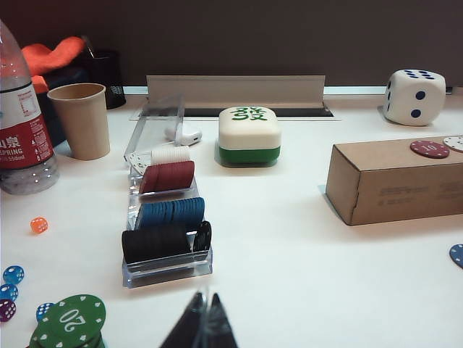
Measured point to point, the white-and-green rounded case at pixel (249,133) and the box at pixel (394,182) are 18.4 centimetres apart.
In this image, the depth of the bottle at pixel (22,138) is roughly 37.0 centimetres.
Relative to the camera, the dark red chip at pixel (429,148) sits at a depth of 35.6 centimetres.
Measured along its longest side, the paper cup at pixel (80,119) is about 10.9 centimetres.
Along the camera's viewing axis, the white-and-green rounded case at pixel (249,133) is 43.2 centimetres out.
